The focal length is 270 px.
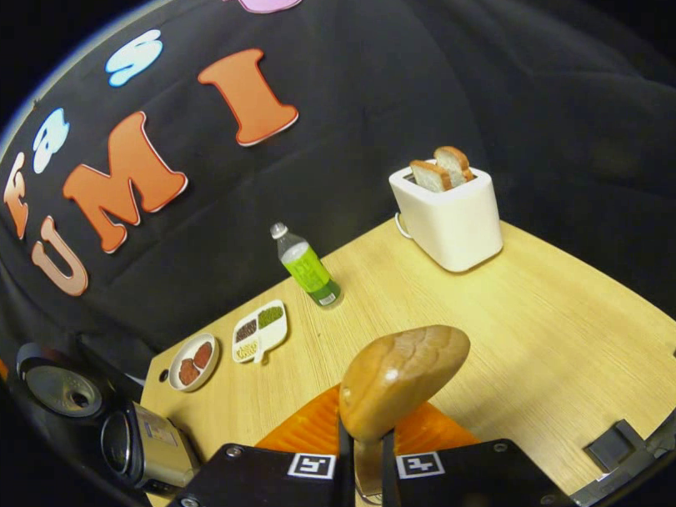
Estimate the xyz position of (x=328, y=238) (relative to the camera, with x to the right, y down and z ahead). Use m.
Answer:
(-0.027, -0.050, 0.768)

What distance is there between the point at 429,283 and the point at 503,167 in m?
0.54

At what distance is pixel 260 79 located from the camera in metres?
0.52

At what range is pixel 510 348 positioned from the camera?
0.913 feet

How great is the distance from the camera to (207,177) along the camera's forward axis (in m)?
0.61

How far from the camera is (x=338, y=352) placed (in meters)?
0.43

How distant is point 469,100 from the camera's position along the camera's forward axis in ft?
2.01

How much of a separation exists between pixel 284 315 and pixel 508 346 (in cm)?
45.1

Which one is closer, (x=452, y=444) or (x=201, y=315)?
(x=452, y=444)

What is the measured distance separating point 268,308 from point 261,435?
354 mm

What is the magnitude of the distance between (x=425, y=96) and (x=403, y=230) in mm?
460

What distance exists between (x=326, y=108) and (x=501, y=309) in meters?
0.64

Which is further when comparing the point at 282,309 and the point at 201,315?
the point at 201,315

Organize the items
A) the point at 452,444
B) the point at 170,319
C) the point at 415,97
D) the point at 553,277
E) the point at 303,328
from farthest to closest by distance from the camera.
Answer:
the point at 170,319, the point at 415,97, the point at 303,328, the point at 553,277, the point at 452,444

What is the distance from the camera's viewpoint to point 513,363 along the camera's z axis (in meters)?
0.26

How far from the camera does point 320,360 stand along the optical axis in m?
0.44

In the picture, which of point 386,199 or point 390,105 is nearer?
point 390,105

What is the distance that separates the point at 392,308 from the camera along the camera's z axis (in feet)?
1.52

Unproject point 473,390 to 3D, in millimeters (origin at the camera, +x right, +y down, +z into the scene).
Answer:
(165, 193, 260)

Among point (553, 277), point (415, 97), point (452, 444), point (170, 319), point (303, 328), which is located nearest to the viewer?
point (452, 444)

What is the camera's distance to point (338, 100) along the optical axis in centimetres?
59.3

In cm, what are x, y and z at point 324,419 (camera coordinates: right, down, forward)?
(-0.8, 8.1, 9.6)

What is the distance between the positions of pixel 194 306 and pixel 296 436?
32.31 inches
